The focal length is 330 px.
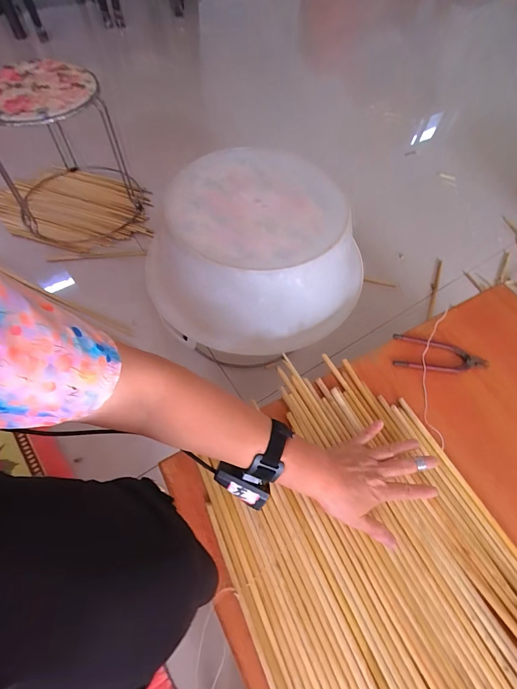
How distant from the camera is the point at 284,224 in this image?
61.3 cm

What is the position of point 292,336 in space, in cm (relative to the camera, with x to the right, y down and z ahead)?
(6.5, -1.6, 64.6)

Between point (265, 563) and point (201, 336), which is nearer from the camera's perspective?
point (265, 563)

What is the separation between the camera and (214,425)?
1.119 ft

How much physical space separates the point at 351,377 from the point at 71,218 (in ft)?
3.247

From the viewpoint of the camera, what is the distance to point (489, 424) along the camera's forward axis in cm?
52.1

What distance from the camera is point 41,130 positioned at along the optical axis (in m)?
1.000

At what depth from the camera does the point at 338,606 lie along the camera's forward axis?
395 millimetres

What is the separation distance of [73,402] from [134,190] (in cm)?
106.8

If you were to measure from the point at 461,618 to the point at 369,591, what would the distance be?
4.28 inches

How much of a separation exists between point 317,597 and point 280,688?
9.2 cm

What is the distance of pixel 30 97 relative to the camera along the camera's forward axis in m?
0.728

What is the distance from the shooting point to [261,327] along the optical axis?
2.047ft

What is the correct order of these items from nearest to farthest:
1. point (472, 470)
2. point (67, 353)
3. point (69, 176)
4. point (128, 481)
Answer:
point (67, 353)
point (128, 481)
point (472, 470)
point (69, 176)

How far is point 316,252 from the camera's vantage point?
1.836 feet

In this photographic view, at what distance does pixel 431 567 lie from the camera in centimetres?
41.0

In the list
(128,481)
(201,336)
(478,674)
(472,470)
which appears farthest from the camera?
(201,336)

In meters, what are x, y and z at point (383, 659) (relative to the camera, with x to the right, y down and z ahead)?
(0.140, 0.351, 0.372)

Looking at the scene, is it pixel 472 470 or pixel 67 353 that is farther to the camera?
pixel 472 470

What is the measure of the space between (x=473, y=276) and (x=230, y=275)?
82.7 centimetres

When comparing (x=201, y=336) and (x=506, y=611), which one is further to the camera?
(x=201, y=336)

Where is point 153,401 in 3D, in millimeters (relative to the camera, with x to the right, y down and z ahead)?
(-101, 55, 321)

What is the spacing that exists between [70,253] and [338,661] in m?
1.084
